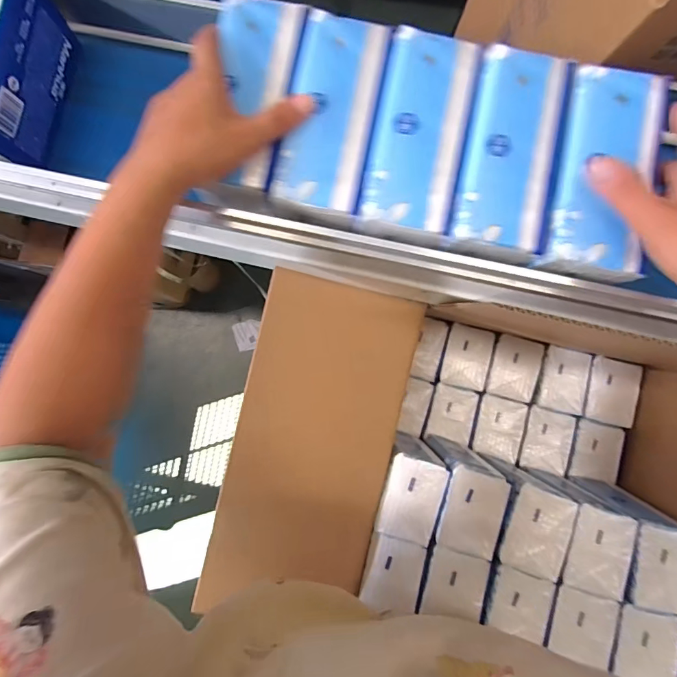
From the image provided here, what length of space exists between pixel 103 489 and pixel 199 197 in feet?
0.692

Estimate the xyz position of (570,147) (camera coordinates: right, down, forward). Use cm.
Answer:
(15.6, -13.2, 30.2)

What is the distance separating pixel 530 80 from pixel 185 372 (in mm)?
1096

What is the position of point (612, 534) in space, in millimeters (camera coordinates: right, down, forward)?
(285, 205, 490)

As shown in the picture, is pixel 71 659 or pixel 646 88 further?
pixel 646 88

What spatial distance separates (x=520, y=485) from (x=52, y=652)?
456mm

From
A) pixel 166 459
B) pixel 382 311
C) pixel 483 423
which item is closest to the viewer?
pixel 382 311

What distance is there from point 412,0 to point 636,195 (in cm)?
129.5

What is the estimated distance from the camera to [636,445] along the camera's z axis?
2.007 ft

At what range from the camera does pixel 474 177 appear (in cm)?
29.1

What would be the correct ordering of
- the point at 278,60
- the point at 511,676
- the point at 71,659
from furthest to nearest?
the point at 278,60 → the point at 511,676 → the point at 71,659

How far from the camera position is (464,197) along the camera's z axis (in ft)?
0.956

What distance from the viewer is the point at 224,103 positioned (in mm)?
267

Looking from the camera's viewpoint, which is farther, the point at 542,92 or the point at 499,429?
the point at 499,429

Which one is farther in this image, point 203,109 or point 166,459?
point 166,459

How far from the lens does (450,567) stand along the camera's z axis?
19.08 inches

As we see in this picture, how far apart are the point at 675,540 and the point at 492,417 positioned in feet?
0.711

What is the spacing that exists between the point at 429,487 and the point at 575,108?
0.372m

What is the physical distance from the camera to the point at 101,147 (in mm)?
400

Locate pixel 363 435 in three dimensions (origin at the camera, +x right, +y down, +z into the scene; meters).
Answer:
(0.024, 0.105, 0.473)

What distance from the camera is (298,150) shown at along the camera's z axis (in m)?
0.282

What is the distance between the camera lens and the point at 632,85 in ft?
0.984

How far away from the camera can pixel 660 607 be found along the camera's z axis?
0.493m
